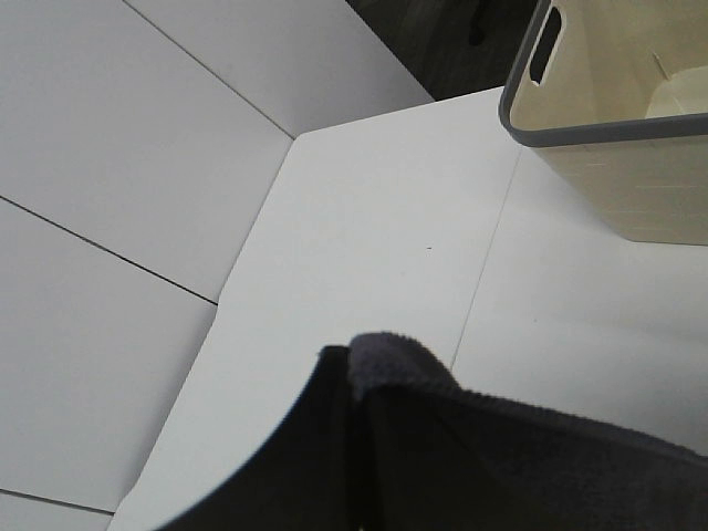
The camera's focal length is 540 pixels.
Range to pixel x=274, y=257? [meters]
Approximately 1.042 m
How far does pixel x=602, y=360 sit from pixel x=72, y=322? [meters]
Approximately 0.829 m
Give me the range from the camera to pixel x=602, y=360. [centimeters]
Approximately 53.0 cm
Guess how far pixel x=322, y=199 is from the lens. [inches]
Approximately 40.2 in
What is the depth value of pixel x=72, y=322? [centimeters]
Approximately 94.2 cm
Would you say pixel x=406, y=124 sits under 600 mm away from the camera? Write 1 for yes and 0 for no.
0
